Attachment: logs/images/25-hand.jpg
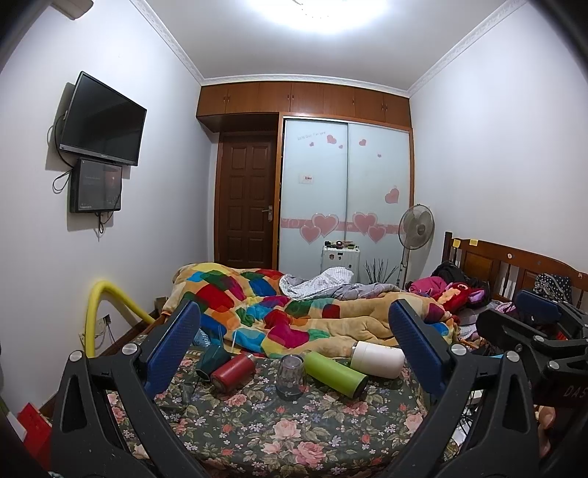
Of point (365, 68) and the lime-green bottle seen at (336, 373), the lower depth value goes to the lime-green bottle seen at (336, 373).
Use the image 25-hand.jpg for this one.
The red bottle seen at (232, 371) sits 0.45 metres from the camera.
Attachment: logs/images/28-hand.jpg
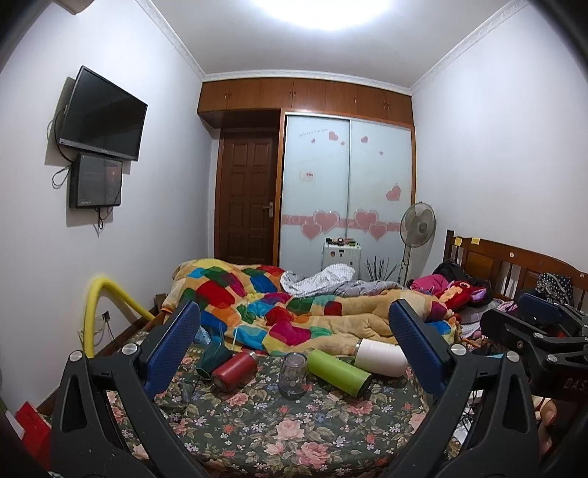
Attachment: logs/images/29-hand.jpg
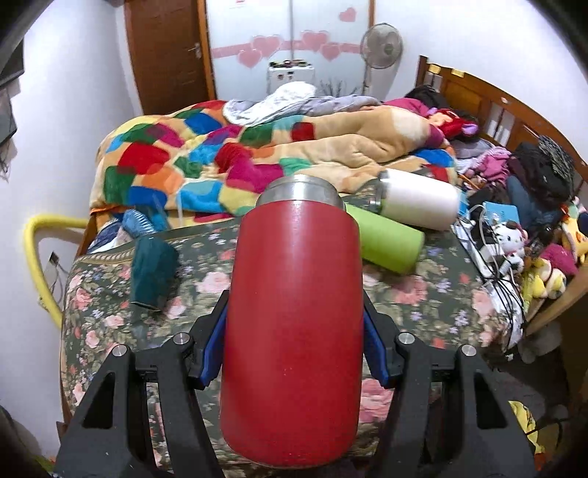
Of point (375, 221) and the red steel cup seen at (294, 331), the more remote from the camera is point (375, 221).
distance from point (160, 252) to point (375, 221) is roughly 0.29 metres
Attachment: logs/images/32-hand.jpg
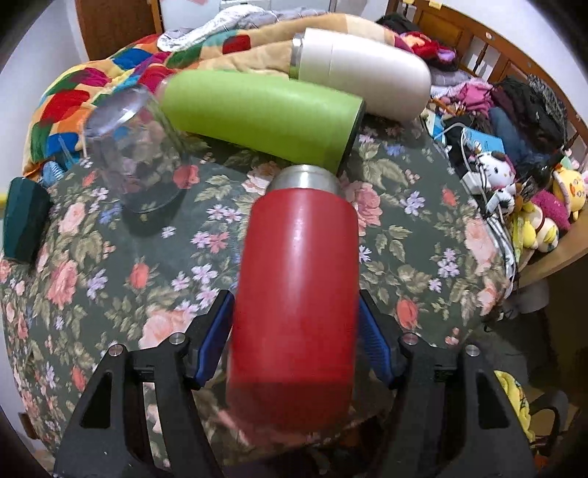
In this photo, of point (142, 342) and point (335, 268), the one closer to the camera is point (335, 268).
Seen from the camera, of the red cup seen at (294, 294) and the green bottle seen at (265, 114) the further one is the green bottle.
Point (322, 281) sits 0.09 metres from the camera.
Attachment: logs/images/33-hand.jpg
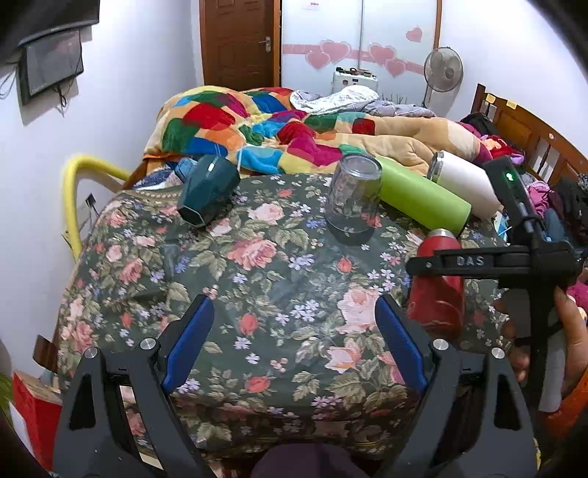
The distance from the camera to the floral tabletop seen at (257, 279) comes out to 0.25 metres.
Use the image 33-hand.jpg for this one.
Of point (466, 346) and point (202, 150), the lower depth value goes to point (466, 346).
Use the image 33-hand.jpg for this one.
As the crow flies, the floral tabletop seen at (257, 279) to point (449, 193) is 0.27 metres.
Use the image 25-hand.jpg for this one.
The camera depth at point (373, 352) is 0.48 metres.
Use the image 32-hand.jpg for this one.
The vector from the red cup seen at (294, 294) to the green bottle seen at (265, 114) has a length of 0.12 metres.
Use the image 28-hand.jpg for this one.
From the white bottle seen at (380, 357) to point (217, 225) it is 2.91 metres.
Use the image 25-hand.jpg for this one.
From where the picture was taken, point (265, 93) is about 2.21 metres away.
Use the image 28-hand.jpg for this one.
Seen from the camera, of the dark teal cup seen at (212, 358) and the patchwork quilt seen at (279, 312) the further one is the patchwork quilt.
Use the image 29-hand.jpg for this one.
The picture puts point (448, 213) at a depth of 0.29 metres.
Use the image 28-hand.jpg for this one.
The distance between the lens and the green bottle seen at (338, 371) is 0.44 metres.
